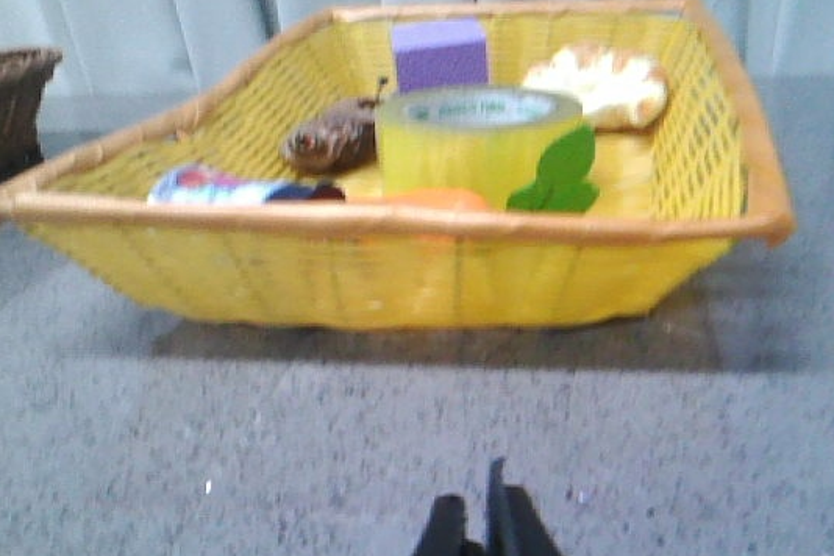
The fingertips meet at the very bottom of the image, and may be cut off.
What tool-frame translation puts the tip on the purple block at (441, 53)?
0.023 m to the left, 0.070 m up, 0.425 m forward
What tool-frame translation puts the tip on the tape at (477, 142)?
0.001 m to the left, 0.031 m up, 0.276 m forward
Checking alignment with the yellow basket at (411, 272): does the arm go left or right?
left
